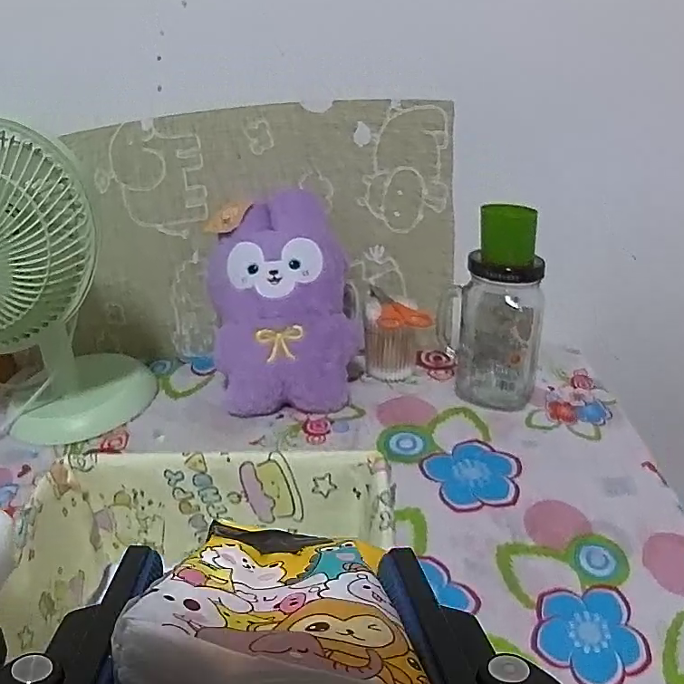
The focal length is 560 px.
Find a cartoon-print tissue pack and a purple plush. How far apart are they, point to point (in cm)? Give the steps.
Cartoon-print tissue pack: pixel (265, 660), depth: about 7.2 cm
Purple plush: pixel (285, 342), depth: about 50.6 cm
Offset across the image: about 10.6 cm
Depth offset = 50.6 - 7.2 = 43.4 cm
Straight-line distance = sqrt(offset across the image^2 + depth offset^2) = sqrt(10.6^2 + 43.4^2) = 44.7 cm
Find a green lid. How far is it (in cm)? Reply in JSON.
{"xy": [507, 226], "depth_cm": 42.5}
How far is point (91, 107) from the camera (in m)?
0.524
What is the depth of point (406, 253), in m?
0.578
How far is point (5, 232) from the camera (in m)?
0.384
